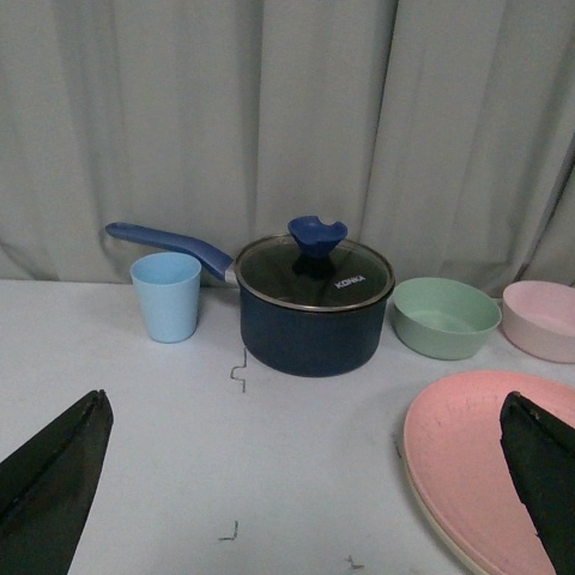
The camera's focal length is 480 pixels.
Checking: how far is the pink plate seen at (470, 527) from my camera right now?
Roughly 0.345 metres from the viewpoint.

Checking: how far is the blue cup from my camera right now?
I'd say 0.519 metres.

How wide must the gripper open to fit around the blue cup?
My estimate is 0.065 metres.

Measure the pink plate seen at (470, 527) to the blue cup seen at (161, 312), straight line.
Approximately 0.345 metres.

